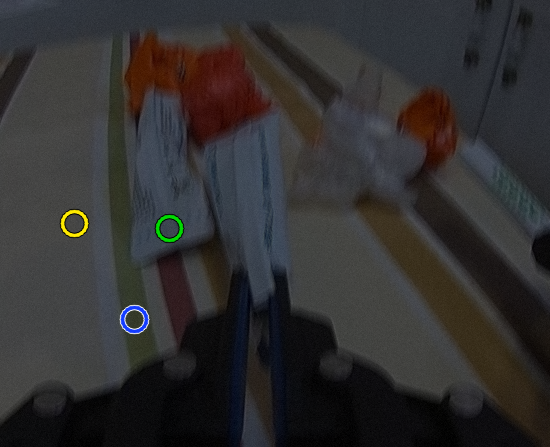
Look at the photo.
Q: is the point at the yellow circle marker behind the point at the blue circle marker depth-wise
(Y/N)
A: Y
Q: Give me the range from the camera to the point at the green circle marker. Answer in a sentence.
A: I'd say 18.9 centimeters.
